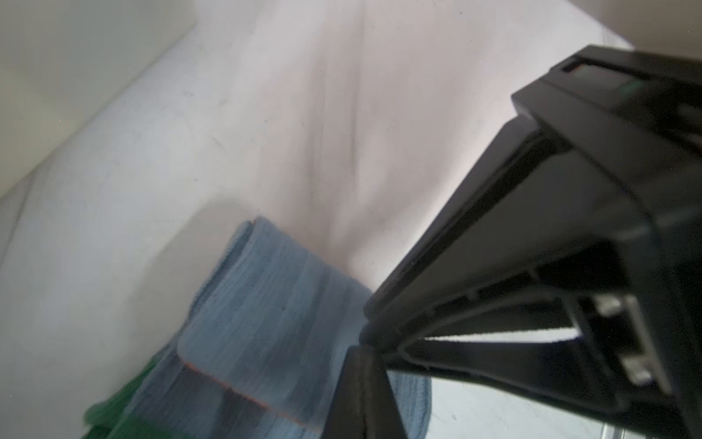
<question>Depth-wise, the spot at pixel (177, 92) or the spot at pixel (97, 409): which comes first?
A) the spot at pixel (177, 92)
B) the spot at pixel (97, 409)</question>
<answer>B</answer>
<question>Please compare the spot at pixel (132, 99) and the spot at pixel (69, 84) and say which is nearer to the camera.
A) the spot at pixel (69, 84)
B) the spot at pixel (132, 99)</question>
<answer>A</answer>
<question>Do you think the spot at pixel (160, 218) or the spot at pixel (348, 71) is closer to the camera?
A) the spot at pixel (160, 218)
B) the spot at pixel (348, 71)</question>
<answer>A</answer>
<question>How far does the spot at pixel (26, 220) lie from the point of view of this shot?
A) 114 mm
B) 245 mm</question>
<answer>A</answer>
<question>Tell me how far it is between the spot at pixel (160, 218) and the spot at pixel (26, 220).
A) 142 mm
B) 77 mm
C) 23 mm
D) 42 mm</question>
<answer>D</answer>
